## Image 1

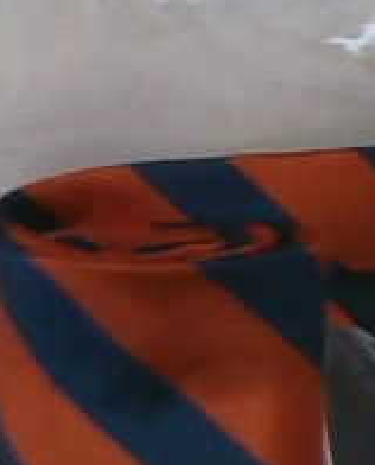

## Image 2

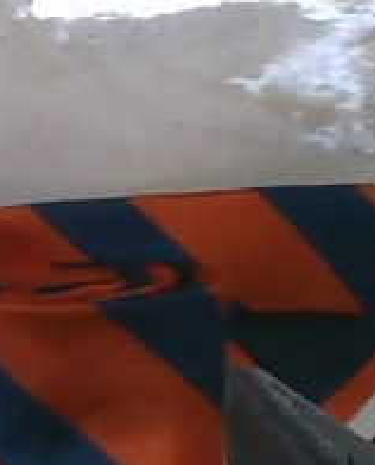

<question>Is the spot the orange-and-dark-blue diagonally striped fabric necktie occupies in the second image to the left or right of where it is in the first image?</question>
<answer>Left</answer>
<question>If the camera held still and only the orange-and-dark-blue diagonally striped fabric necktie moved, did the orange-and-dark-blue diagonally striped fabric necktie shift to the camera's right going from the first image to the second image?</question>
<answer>No</answer>
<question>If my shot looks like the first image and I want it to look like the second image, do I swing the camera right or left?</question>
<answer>Right</answer>
